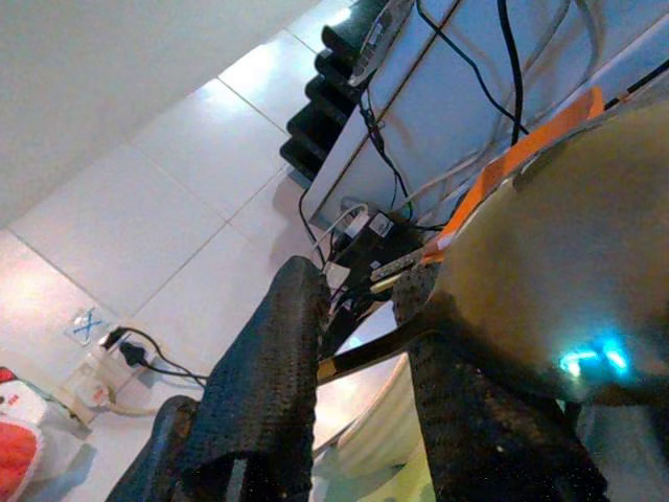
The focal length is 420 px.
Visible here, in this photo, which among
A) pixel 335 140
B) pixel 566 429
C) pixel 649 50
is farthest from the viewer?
pixel 335 140

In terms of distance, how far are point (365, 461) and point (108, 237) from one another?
0.717 metres

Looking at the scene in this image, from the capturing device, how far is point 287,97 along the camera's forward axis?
102.7 centimetres

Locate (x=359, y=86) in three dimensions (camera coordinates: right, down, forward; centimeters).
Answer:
(3.4, -21.6, 57.0)

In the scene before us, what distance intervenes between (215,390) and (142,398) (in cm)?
76.0

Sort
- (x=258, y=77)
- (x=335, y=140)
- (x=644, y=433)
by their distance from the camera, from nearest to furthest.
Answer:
(x=644, y=433), (x=335, y=140), (x=258, y=77)

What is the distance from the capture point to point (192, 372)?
75.0cm

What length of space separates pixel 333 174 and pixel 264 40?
519 millimetres

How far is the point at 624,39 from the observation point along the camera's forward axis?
15.22 inches

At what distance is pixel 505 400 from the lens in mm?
63

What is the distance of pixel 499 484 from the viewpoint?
0.060 m

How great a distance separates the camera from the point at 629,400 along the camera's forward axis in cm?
6.2

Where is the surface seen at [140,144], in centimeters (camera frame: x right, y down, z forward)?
(-40.7, -21.0, 87.4)

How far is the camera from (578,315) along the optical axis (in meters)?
0.064

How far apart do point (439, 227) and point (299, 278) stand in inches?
23.41

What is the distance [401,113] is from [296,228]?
40.6cm

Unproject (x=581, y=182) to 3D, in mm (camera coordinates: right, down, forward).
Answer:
(40, -10, 68)

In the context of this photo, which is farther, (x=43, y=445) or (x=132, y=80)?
(x=132, y=80)

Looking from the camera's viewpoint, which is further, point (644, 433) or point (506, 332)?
point (644, 433)

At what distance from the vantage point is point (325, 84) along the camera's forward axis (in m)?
0.723

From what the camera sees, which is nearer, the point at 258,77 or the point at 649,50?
the point at 649,50

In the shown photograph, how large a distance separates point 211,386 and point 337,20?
0.660m

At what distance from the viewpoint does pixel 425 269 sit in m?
0.099
